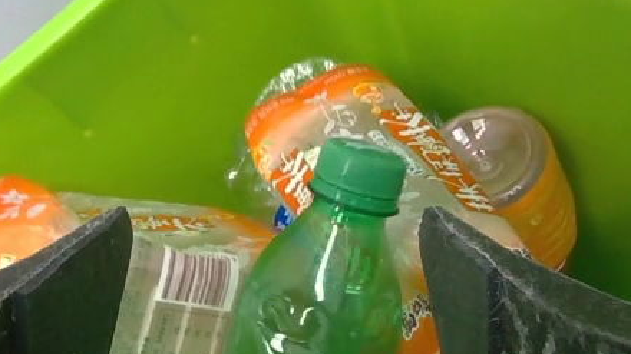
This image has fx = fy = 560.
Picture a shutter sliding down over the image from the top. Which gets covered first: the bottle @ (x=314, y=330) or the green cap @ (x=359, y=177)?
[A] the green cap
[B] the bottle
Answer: A
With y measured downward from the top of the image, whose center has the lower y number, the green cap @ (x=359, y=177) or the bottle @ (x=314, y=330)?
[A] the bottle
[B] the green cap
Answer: B
